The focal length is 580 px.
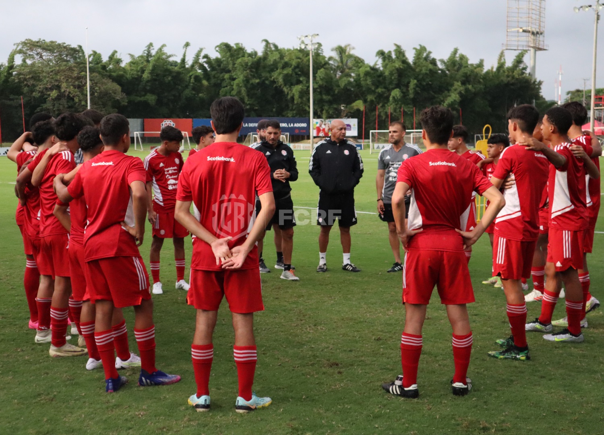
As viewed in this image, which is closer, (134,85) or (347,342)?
(347,342)

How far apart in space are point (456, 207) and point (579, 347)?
7.08ft

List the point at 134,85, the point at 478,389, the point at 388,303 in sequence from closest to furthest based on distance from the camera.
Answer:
1. the point at 478,389
2. the point at 388,303
3. the point at 134,85

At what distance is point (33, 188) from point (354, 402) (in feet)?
11.3

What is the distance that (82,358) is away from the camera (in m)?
4.90

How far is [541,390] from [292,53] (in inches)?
2435

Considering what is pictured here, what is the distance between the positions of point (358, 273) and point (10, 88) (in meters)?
52.5

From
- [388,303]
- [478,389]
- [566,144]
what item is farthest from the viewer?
[388,303]

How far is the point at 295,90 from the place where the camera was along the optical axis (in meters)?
60.3

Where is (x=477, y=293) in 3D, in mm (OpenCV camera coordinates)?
(2087, 911, 6891)

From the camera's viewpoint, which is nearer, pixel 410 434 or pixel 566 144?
pixel 410 434

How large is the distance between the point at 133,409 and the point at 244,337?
0.89 metres

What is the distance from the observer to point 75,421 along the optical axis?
3.69 metres

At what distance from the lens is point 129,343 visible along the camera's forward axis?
529 cm

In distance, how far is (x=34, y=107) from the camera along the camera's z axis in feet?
172

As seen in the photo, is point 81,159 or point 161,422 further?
point 81,159

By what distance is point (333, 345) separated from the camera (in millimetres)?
5137

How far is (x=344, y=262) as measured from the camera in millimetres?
8297

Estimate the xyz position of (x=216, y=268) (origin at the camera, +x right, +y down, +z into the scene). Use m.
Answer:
(-0.55, 0.33, 3.73)

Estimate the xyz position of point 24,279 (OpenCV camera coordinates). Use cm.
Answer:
(-268, 60, 560)

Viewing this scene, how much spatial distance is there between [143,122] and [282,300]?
5187 centimetres

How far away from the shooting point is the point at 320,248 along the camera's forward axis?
8273mm

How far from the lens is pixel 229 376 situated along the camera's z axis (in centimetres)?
446
